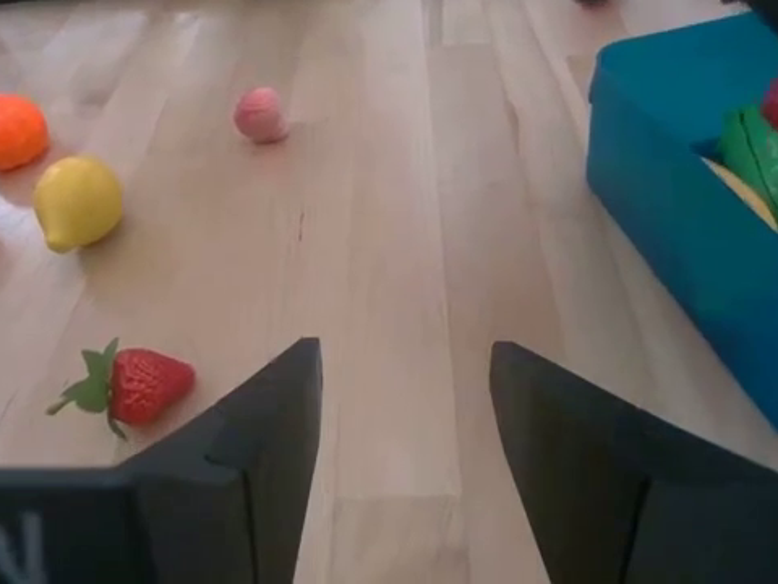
Which side should the lemon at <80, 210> be moved toward, right or left in this photo, to come in line with the gripper?
Answer:
right
how far and which way, in camera directions (left/right, up/down, forward/back), is the small red strawberry at <140, 382> from the lemon at <80, 210>? [centimeters]
Answer:
right: 5.7 / down: 7.8 / back: 6.3
